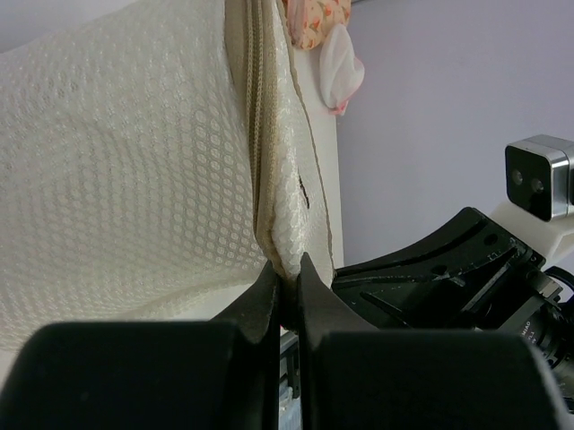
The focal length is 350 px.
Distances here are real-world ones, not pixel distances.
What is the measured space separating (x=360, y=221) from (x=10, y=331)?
749mm

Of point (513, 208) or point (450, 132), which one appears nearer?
point (513, 208)

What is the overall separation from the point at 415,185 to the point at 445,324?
2.090ft

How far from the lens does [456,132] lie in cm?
76.0

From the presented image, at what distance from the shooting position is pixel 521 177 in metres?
0.210

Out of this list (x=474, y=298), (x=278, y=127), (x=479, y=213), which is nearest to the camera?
(x=278, y=127)

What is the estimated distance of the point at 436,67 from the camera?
2.539 feet

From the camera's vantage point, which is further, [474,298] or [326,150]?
[326,150]

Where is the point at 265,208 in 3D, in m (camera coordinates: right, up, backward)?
(-0.009, 0.003, -0.119)

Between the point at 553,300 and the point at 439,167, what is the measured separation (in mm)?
642

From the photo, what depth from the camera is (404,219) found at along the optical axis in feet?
2.654

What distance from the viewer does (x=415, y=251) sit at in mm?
224

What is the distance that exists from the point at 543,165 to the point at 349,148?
0.684m

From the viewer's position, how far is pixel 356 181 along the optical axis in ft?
2.797

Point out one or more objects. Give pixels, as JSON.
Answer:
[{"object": "tan zipper", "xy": [254, 107]}]

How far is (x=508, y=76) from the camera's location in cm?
71.6

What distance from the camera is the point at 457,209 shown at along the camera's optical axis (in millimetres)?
762

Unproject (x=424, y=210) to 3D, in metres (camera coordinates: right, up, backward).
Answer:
(0.299, 0.015, -0.790)
